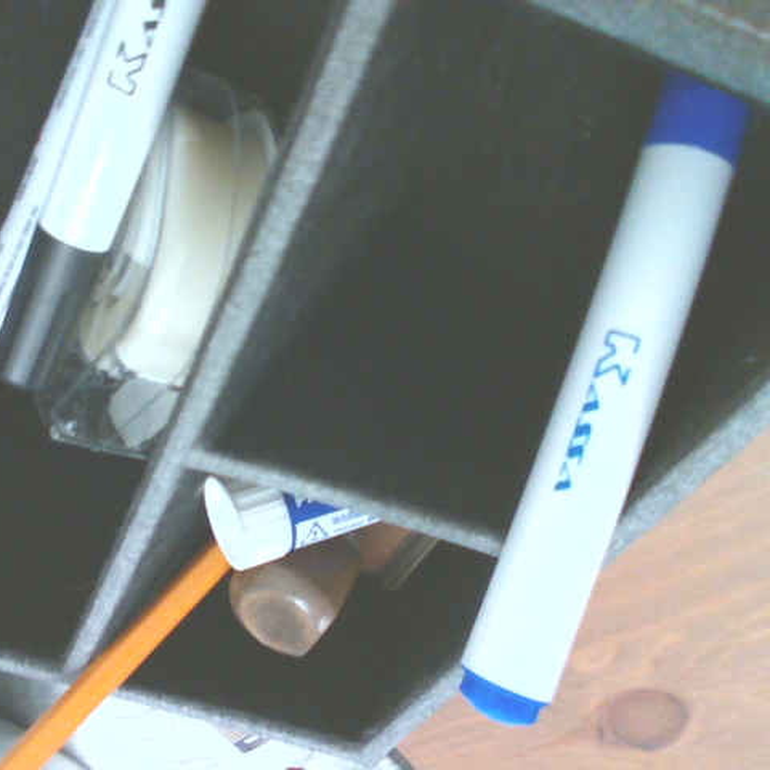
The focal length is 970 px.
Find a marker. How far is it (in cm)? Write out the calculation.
Location: (605, 390)
Opposite edges: (562, 388), (652, 420)
Size in pixels = sqrt((652 - 562)**2 + (420 - 388)**2) = 96 px
Real size ~ 1.3 cm
Depth = focal length * real size / size in pixels = 970 * 1.3 / 96 = 13.1 cm
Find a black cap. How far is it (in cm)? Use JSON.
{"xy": [48, 315], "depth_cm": 20.6}
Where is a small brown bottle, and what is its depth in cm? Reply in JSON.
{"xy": [292, 594], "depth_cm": 20.3}
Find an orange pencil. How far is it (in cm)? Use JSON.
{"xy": [117, 663], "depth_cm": 21.3}
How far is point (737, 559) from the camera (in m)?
0.234
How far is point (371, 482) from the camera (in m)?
0.166
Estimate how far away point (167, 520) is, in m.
0.188
